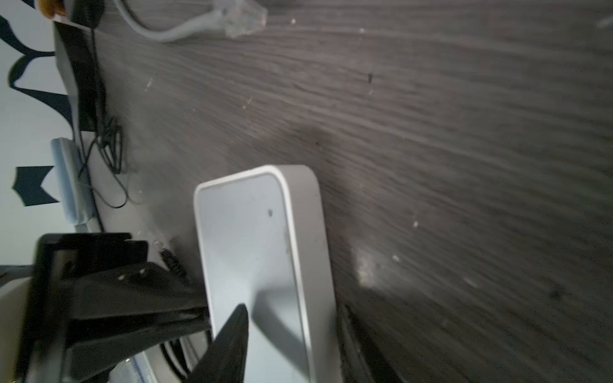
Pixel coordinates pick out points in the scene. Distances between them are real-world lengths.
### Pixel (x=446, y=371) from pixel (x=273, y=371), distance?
66 millimetres

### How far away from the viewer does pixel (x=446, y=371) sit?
74 millimetres

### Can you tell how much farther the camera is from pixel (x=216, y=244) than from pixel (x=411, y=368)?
27 millimetres

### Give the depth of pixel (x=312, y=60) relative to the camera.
89 millimetres

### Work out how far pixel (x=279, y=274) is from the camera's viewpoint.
81 millimetres

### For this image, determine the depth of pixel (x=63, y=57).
297 millimetres

